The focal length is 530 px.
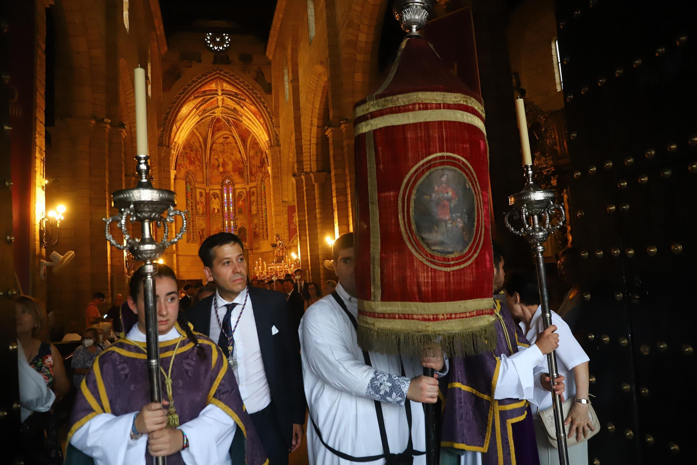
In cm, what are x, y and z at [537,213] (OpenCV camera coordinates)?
(76, -8, 215)

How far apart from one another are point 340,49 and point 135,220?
37.2 feet

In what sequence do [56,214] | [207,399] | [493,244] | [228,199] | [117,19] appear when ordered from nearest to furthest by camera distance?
[207,399] → [493,244] → [56,214] → [117,19] → [228,199]

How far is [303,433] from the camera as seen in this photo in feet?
9.51

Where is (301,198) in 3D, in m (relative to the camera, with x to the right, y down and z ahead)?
(-1.55, -1.15, 17.81)

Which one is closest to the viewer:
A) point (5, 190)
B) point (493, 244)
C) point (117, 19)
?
point (5, 190)

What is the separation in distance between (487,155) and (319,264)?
14557mm

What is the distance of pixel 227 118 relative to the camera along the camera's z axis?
106ft

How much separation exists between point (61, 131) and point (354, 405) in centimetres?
1030

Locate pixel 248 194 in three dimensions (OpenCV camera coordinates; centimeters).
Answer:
(-633, -242, 3381)

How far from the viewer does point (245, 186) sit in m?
33.9

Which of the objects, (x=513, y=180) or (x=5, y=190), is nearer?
(x=5, y=190)

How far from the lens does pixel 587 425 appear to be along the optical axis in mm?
2381

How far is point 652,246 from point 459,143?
3.49 ft

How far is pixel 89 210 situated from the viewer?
1041 centimetres

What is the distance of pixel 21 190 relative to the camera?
496 centimetres

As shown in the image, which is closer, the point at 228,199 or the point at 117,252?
the point at 117,252

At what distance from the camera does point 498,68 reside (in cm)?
718

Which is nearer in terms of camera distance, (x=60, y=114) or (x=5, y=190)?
(x=5, y=190)

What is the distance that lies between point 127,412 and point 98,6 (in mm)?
10867

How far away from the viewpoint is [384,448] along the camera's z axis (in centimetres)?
219

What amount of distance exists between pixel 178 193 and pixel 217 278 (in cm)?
2990

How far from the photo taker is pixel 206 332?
2.80 metres
